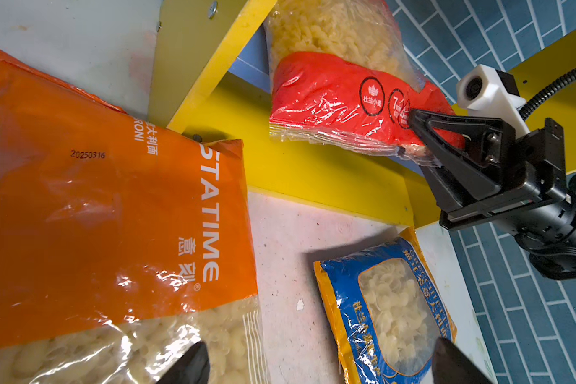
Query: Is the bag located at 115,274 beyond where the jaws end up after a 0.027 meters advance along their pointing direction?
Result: Yes.
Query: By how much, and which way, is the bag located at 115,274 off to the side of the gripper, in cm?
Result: 11 centimeters to the left, more or less.
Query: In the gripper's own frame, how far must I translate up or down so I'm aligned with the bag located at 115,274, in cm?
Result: The gripper should go 2 centimeters down.
